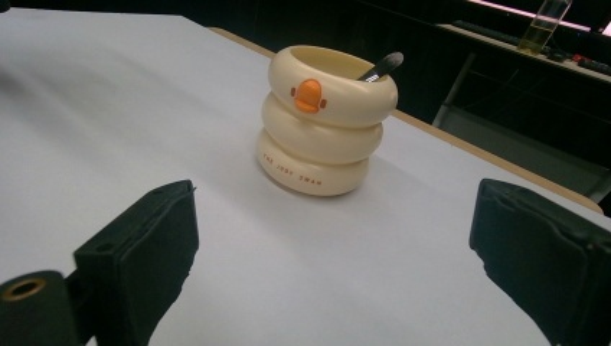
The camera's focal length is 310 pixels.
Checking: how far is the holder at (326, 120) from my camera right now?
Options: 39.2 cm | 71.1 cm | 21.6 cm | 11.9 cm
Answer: 21.6 cm
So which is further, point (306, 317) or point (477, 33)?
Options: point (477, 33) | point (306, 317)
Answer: point (477, 33)
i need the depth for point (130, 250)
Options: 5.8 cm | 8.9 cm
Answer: 5.8 cm
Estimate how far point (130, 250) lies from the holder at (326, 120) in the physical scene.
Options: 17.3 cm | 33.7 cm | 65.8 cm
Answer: 17.3 cm
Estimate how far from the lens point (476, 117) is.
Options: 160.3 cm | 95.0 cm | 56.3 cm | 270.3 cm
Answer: 160.3 cm
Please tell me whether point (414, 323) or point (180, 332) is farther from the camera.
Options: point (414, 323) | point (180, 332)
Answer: point (414, 323)
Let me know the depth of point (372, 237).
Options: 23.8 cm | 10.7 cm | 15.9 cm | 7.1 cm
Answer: 23.8 cm
